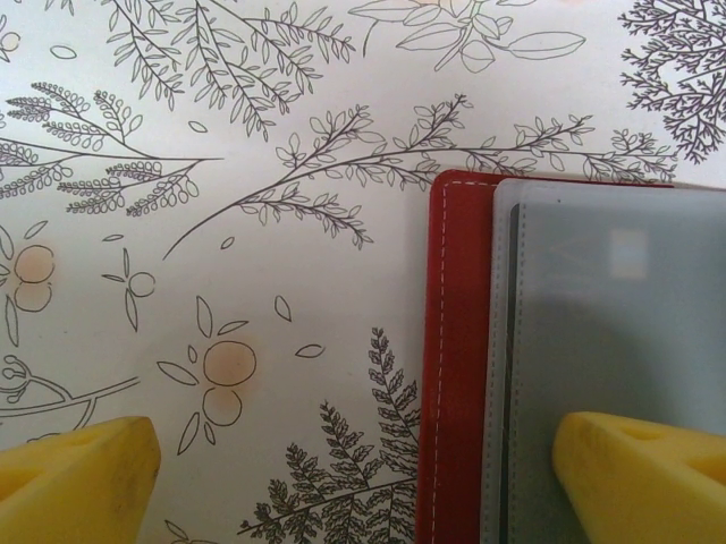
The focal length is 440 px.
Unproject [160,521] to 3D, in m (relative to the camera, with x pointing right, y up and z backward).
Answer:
(-0.047, -0.057, -0.099)

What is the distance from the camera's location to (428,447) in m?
0.10

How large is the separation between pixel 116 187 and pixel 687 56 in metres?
0.15

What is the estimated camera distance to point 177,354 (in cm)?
10.7

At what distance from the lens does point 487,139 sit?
0.373 feet

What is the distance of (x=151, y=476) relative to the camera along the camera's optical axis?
0.09 m

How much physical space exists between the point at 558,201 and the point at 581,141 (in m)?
0.02

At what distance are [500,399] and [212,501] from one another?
0.07m

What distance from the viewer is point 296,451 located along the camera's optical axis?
0.10 m

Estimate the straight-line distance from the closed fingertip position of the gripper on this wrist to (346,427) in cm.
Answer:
1.0

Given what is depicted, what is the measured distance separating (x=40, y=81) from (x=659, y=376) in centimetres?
17.6

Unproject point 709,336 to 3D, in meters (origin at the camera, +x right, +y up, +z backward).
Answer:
(0.076, -0.014, -0.096)

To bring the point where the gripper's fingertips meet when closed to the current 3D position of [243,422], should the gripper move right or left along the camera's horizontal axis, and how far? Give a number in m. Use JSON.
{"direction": "left", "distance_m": 0.031}

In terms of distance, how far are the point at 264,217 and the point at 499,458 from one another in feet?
0.26

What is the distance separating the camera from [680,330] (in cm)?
9.6

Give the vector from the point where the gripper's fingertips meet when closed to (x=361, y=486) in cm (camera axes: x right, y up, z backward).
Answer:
(-0.3, -1.4, -0.5)

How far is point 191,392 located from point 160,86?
83 millimetres

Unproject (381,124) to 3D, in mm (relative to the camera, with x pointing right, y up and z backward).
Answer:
(4, 39, -116)

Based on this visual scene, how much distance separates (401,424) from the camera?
101mm

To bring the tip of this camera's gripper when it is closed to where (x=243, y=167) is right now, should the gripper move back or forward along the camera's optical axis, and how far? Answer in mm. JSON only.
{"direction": "forward", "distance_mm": 22}

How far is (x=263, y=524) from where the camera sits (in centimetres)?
9.9

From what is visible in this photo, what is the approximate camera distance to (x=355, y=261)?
10.9 centimetres
